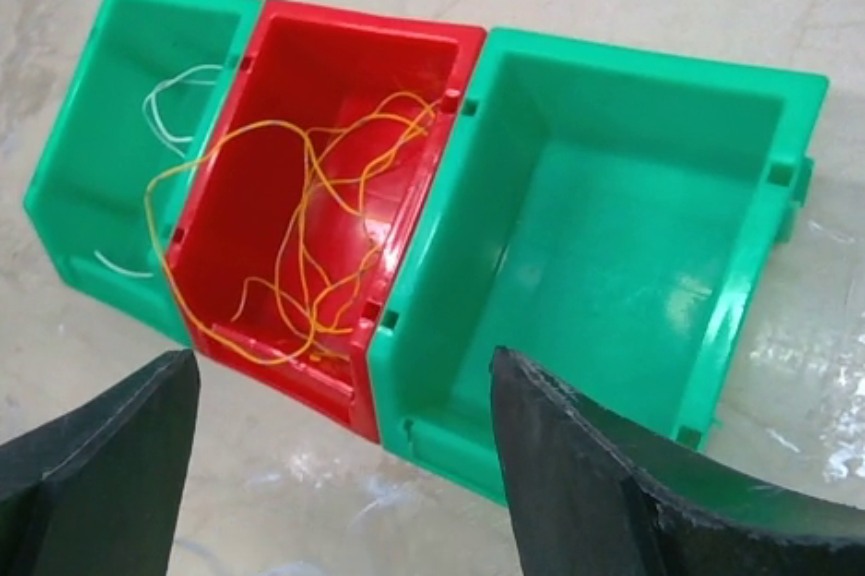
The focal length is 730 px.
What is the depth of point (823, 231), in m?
0.287
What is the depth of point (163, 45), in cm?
44.2
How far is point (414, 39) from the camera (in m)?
0.307
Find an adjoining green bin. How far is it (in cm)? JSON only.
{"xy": [616, 192], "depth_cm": 32.7}
